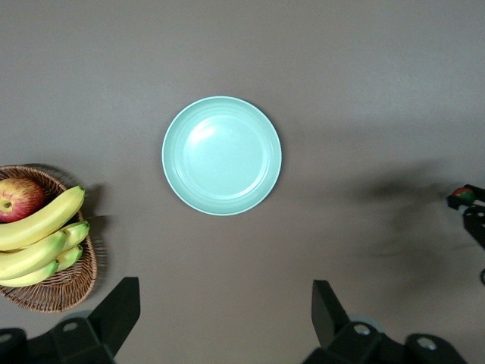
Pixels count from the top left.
### Check whether the width of the pale mint-green plate seen at (x=221, y=155) is under 260 mm. Return a boolean.
true

### The brown wicker basket seen at (x=54, y=294) and the red-yellow apple seen at (x=18, y=199): distance in millimetres? Roughly is fine. Tell me briefly.
approx 210 mm

### which of the brown wicker basket seen at (x=54, y=294) and the red-yellow apple seen at (x=18, y=199) does the camera see from farther away
Tell me briefly.
The brown wicker basket is further.

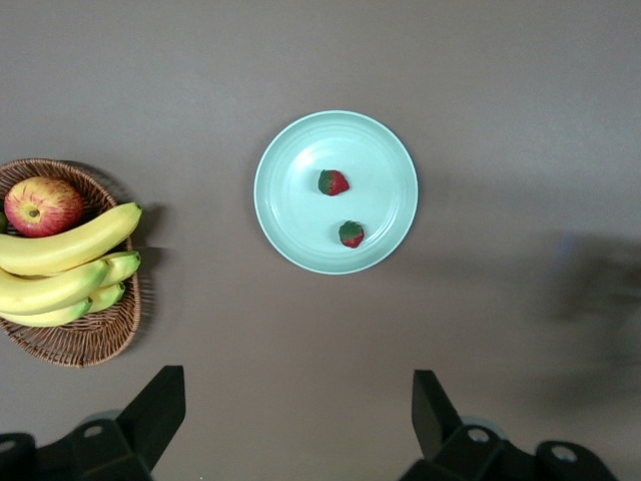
### The red-yellow apple seen at (x=43, y=205) and the pale mint-green plate seen at (x=291, y=214): distance in millimetres? Roughly is fine. Tell me briefly.
approx 283 mm

### which of the brown wicker basket seen at (x=81, y=346) and the red-yellow apple seen at (x=43, y=205) does the camera see from farther away
Tell me briefly.
The brown wicker basket is further.

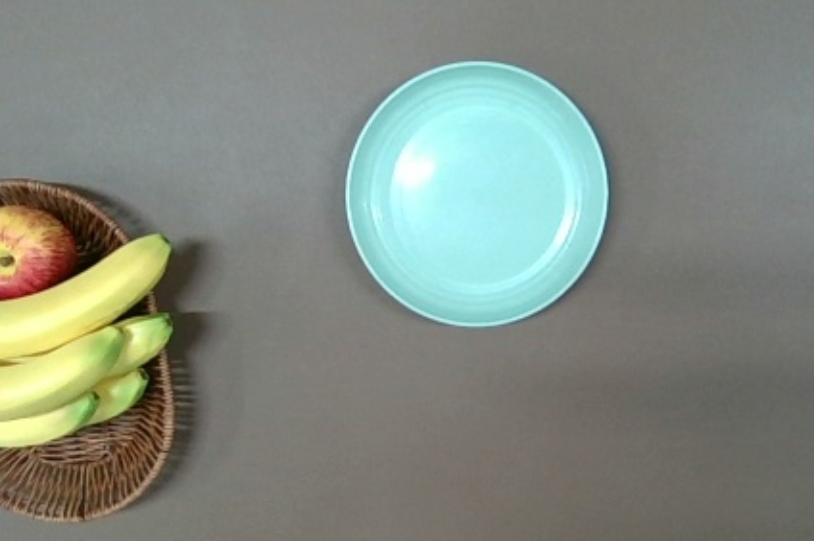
### The wicker basket seen at (x=66, y=470) and the mint-green plate seen at (x=477, y=194): distance in millimetres? Roughly is fine. Tell me briefly.
approx 415 mm

